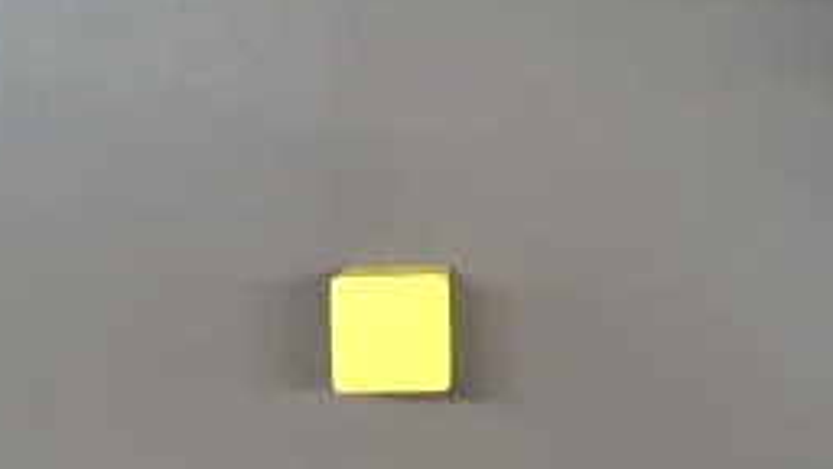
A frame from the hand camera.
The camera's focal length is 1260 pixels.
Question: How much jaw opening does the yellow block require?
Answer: Approximately 49 mm

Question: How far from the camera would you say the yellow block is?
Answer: Approximately 531 mm

